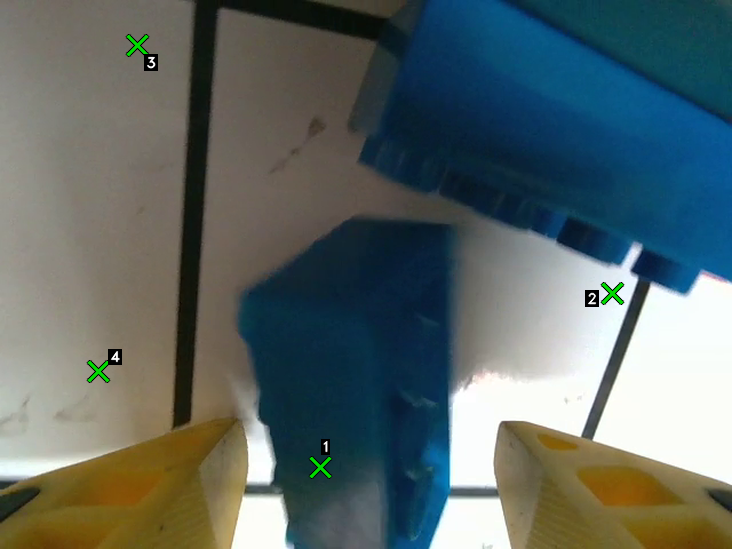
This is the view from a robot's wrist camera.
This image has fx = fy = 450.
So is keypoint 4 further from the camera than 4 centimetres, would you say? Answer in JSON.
{"result": true}
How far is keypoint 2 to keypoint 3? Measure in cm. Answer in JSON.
{"result_cm": 10.7}
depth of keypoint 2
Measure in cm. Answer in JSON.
{"result_cm": 10.3}
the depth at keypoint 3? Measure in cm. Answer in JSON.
{"result_cm": 7.3}
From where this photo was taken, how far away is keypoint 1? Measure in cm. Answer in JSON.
{"result_cm": 7.7}
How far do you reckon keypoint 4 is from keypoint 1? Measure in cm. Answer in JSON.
{"result_cm": 4.9}
